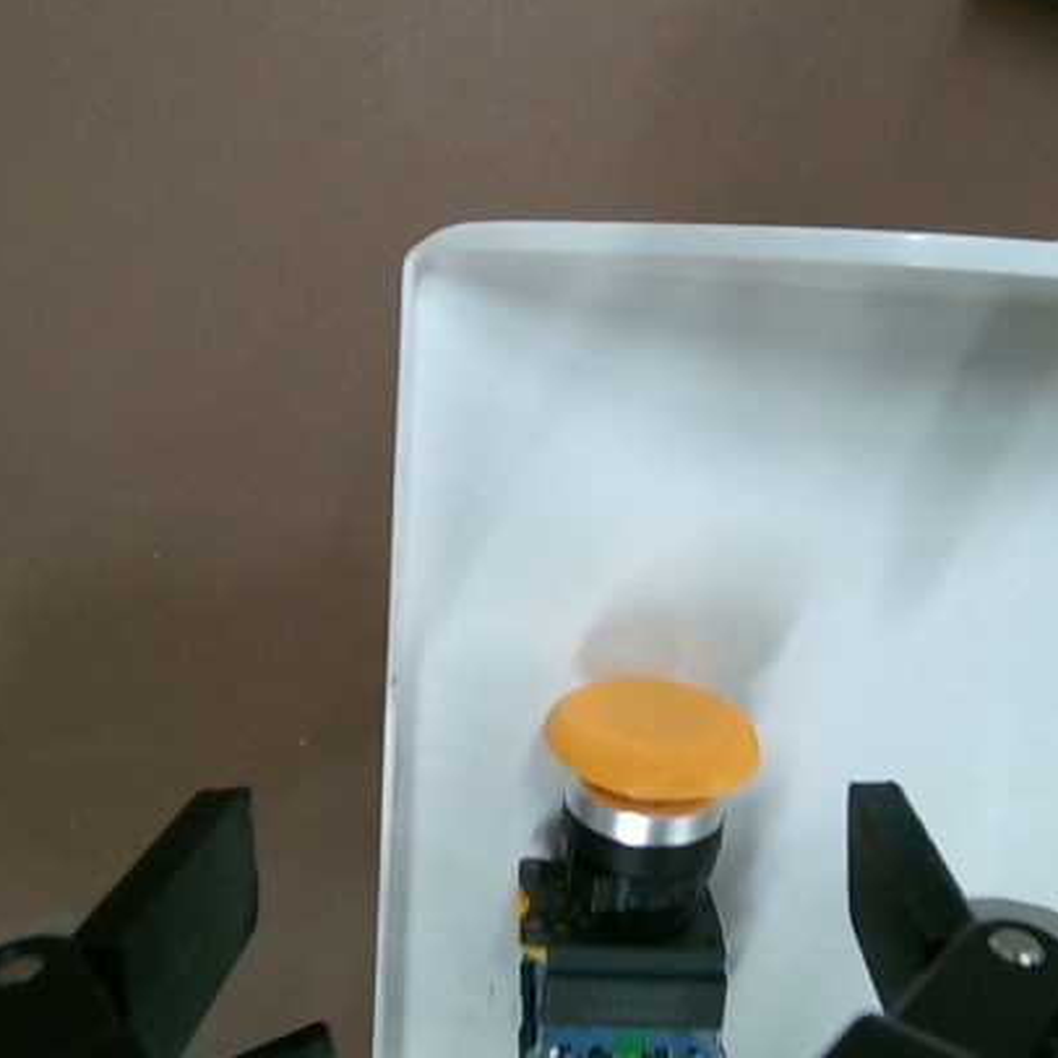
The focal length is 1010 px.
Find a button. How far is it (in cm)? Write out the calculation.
Position in the image: (650, 746)
Opposite edges: (545, 745), (759, 745)
Apparent size = 759 - 545 = 214 px
Real size ≈ 3.8 cm
Distance from the camera = focal length * real size / apparent size = 1010 * 3.8 / 214 = 17.9 cm
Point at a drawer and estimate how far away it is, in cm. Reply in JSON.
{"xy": [1001, 462], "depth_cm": 20.2}
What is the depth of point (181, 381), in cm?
38.5
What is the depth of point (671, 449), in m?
0.19
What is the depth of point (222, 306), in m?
0.38
